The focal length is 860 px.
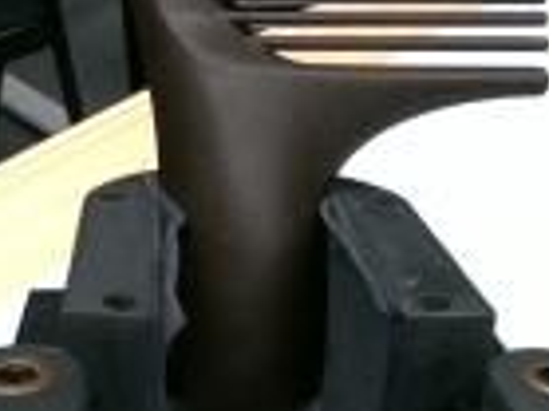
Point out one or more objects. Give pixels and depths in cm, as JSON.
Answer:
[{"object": "dark comb", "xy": [274, 171], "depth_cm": 9.9}]

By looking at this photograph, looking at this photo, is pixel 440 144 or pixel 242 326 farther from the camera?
pixel 440 144

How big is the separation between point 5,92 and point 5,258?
1.344 m

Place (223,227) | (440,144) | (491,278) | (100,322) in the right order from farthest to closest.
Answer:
(440,144), (491,278), (223,227), (100,322)

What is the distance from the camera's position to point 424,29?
0.104 metres

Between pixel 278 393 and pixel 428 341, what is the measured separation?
0.087 ft

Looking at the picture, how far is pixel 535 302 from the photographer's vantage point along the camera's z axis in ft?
0.929

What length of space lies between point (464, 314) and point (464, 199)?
25.1cm

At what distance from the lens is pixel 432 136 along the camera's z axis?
359mm

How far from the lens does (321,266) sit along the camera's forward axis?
10.3 centimetres

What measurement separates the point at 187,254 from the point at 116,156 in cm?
29.0

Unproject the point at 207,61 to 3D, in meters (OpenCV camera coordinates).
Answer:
(-0.008, -0.016, 0.098)

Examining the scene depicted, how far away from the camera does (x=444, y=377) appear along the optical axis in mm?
81

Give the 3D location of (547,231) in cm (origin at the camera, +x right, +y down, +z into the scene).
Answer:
(9.5, 0.9, 31.3)

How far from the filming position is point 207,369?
99 mm

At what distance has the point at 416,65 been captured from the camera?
0.103m

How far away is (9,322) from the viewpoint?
0.877ft

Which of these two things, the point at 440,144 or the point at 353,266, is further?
the point at 440,144
